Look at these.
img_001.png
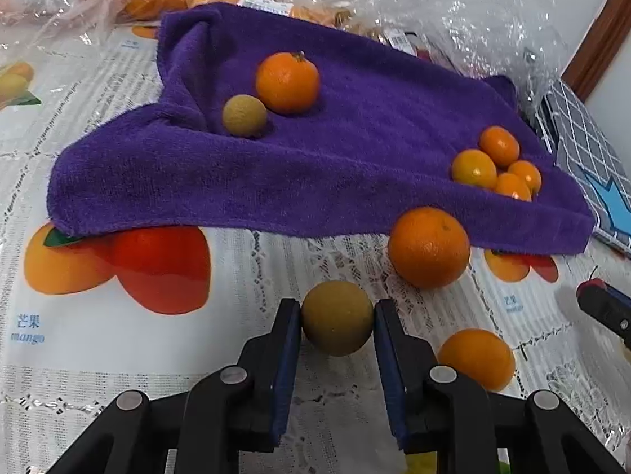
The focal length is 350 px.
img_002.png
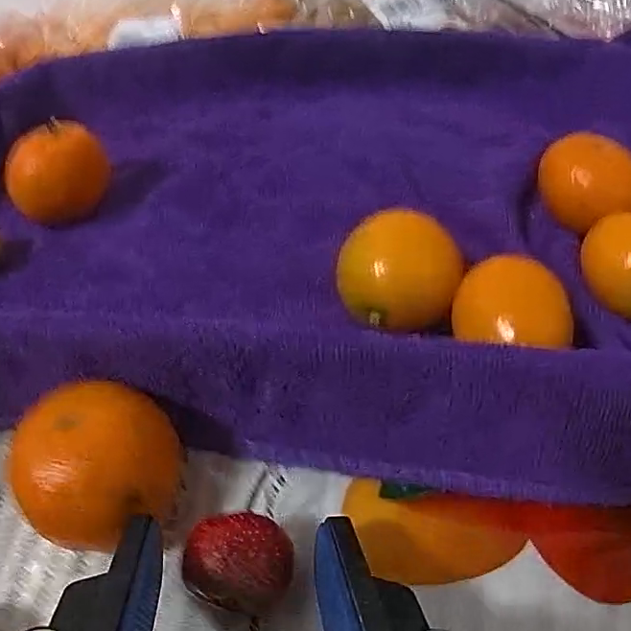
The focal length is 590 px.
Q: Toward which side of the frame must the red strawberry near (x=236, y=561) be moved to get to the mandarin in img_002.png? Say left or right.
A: left
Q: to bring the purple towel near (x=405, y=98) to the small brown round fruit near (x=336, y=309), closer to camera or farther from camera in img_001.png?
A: closer
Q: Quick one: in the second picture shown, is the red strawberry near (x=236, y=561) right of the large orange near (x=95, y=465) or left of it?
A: right
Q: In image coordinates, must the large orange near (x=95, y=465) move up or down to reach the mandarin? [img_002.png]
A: up
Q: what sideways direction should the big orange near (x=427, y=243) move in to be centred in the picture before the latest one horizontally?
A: left
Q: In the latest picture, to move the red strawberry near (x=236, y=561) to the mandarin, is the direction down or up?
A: up
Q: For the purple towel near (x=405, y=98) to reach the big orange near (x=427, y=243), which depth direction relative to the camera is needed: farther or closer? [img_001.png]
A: closer
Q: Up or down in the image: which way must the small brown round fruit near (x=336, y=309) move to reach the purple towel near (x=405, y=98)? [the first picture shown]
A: up
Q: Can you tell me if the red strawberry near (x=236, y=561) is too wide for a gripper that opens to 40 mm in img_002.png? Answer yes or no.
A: no
